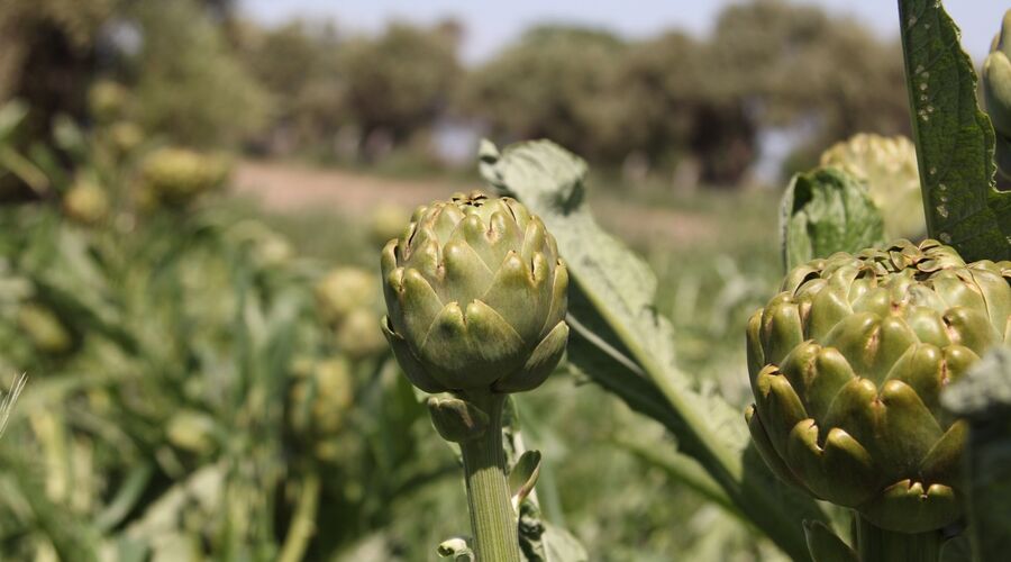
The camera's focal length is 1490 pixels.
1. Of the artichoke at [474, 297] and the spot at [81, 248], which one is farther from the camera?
the spot at [81, 248]
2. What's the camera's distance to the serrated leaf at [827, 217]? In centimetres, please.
69 centimeters
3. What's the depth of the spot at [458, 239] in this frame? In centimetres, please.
66 centimeters
